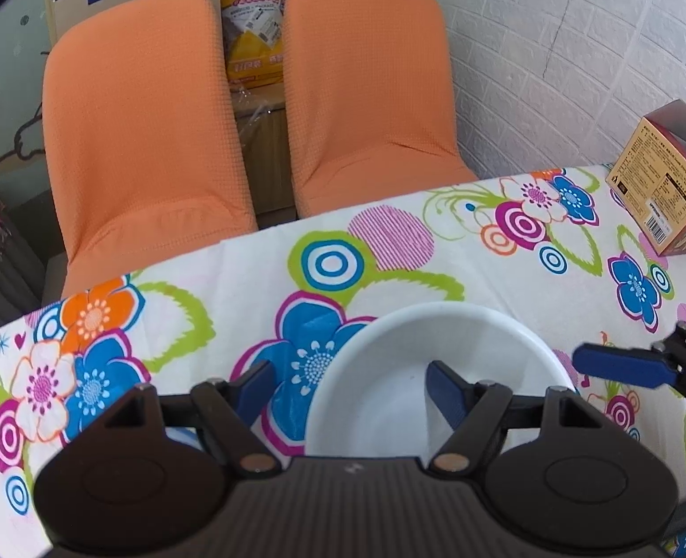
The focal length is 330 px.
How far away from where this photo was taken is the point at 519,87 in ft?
1.880

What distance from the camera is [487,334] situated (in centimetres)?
13.3

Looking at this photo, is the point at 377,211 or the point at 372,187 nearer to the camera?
the point at 377,211

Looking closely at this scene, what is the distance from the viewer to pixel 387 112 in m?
0.608

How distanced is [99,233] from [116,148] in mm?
167

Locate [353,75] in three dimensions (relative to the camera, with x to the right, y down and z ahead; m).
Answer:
(0.015, -0.379, 0.534)

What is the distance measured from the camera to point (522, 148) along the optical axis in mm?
639

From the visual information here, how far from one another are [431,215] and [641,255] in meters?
0.246

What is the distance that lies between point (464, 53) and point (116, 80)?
0.796m

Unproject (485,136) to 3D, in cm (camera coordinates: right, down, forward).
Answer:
(36.0, -36.8, 73.3)

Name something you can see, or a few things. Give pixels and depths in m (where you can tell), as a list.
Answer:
- cardboard box (657, 186)
- brick wall (568, 71): 0.437 m

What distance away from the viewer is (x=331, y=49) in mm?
489

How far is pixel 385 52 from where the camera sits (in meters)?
0.526

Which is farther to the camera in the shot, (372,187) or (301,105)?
(372,187)

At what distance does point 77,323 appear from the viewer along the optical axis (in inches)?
6.33

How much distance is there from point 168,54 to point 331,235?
17.36 inches

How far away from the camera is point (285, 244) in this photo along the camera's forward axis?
205 mm

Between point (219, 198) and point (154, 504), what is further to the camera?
point (219, 198)
